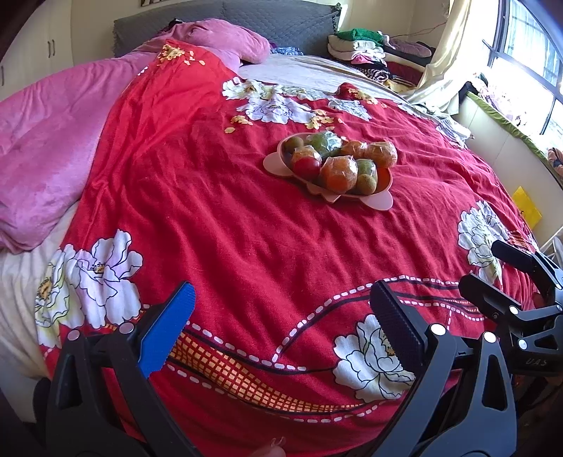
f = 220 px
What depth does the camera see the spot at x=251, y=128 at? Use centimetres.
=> 31.2 cm.
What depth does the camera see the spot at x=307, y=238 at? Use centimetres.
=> 20.3 cm.
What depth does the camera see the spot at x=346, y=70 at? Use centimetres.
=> 90.6 cm.
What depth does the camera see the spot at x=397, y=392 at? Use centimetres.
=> 11.7 cm.
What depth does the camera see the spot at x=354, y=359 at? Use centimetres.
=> 13.7 cm.
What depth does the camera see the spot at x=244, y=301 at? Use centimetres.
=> 15.4 cm.
